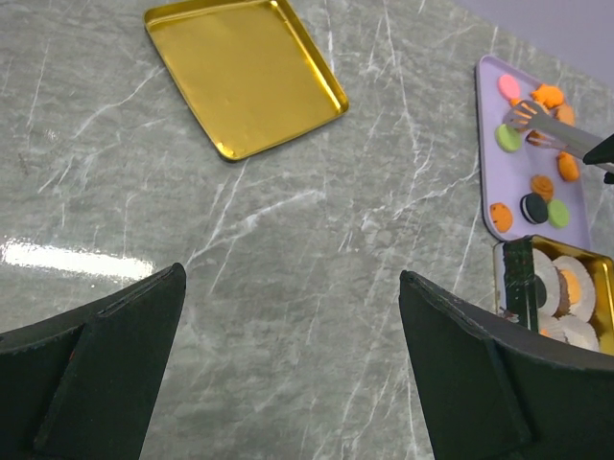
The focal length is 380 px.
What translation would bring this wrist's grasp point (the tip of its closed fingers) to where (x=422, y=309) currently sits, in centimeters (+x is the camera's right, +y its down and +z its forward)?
(4.3, 0.7, -2.9)

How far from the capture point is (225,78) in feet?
1.306

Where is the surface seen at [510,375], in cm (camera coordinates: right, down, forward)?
(3.8, 2.7, 6.9)

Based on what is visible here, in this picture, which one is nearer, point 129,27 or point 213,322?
point 213,322

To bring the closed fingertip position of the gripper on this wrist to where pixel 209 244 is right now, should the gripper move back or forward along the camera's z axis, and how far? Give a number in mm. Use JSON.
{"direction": "forward", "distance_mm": 199}

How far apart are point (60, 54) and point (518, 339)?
41.4cm

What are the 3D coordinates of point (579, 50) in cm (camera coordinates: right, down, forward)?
(50.6, -33.6, 68.5)

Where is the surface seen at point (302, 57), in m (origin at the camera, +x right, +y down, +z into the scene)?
(-0.003, -0.210, 0.446)

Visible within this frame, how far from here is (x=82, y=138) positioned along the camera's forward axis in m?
0.326

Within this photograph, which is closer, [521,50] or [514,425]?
[514,425]

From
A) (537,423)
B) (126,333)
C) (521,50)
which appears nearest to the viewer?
(537,423)

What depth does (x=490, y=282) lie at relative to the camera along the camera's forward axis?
484 millimetres

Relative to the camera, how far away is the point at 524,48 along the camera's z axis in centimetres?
66.0

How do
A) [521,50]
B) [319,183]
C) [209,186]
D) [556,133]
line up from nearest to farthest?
[209,186], [319,183], [556,133], [521,50]

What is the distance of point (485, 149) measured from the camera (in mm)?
542

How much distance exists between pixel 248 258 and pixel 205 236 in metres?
0.045

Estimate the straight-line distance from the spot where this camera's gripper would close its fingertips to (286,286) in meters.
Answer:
0.223

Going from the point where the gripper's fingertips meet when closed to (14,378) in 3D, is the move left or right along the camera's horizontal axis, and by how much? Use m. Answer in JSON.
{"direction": "left", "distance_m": 0.044}

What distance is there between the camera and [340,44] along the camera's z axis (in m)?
0.479

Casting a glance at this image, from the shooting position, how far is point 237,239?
36.1 cm

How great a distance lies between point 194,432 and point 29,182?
24.4 cm

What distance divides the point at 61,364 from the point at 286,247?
1.002 ft

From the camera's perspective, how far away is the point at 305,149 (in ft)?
1.369

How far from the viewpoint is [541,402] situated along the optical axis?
0.197 feet

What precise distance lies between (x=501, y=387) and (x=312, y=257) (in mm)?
317

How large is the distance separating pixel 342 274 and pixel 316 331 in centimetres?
6.6

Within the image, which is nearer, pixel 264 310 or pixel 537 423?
pixel 537 423
